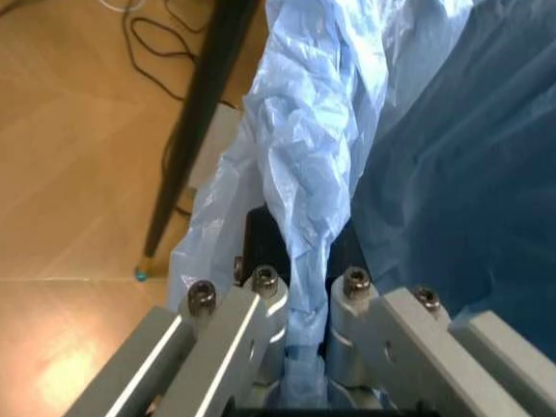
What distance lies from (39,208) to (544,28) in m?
0.894

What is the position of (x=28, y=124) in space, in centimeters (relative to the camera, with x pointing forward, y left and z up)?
(76.3, 63.1, 16.0)

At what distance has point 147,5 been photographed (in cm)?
104.5

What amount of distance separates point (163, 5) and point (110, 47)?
0.248 metres

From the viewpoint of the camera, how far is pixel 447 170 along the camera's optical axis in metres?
0.178

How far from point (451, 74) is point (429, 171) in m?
0.044

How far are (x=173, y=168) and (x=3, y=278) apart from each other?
1.520 feet

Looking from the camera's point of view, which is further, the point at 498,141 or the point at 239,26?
the point at 239,26

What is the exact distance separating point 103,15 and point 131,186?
1.504 ft

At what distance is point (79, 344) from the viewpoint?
26.34 inches

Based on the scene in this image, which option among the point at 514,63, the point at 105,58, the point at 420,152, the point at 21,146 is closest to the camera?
the point at 514,63

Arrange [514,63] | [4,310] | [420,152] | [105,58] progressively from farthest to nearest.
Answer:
[105,58] → [4,310] → [420,152] → [514,63]

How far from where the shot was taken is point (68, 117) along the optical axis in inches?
31.96

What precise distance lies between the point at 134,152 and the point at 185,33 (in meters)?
0.414

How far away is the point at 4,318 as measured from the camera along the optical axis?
62.6 centimetres

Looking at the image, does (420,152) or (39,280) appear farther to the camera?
(39,280)

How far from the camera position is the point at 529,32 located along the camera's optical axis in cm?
14.0

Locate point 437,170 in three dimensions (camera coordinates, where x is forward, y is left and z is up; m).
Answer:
(0.180, -0.090, 0.016)

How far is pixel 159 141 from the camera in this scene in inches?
35.68

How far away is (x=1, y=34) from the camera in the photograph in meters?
0.802

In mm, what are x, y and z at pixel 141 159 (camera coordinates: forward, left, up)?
(864, 383, 102)

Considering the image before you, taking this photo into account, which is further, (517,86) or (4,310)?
(4,310)

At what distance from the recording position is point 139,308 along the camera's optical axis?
0.741 meters
